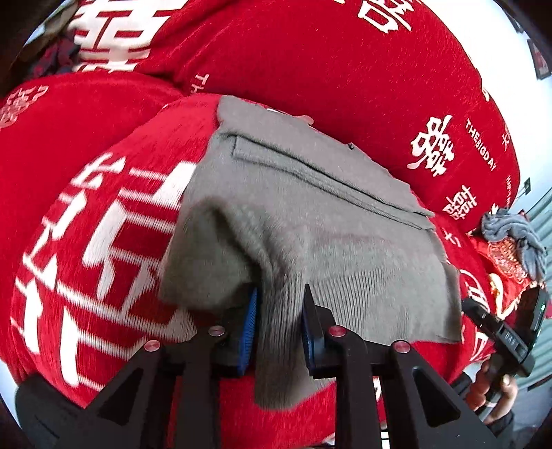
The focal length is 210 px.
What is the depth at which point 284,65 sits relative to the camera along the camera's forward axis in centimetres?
31.2

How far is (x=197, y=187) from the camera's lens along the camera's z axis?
15.5 centimetres

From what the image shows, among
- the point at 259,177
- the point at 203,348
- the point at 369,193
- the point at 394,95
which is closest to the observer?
the point at 203,348

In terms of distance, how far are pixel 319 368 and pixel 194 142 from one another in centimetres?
22.6

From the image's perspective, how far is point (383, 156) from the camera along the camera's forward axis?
0.47 meters

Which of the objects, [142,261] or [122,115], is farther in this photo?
[122,115]

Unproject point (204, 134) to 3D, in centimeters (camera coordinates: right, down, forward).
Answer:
(-8.6, -11.8, 22.0)

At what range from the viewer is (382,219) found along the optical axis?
263 millimetres

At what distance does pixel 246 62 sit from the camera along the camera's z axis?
0.31 meters

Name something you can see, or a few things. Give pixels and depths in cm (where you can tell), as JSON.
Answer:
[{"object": "grey knit garment", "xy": [311, 214], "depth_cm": 19.6}, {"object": "grey cloth", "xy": [514, 235]}]

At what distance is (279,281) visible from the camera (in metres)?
0.11

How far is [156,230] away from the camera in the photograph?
129 millimetres

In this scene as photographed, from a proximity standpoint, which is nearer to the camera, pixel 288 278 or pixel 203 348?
pixel 203 348

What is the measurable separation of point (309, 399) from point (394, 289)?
4.77 inches

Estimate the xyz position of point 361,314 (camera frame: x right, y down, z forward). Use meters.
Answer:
(0.063, 0.060, 0.146)

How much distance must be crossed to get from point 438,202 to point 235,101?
706mm

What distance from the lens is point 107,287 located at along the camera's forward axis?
0.322 ft

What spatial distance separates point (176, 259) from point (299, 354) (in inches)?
3.33
